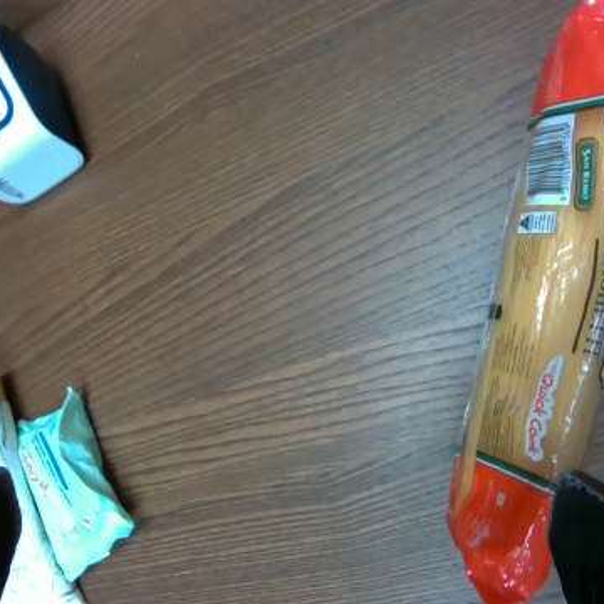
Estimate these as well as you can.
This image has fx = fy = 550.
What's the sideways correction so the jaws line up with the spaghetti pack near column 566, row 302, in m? right: 0.133 meters
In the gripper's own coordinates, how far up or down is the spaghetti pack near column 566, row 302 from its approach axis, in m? down: 0.037 meters
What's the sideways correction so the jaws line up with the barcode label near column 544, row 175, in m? right: 0.130 meters
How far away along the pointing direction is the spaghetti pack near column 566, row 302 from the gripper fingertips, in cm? 16.3 centimeters
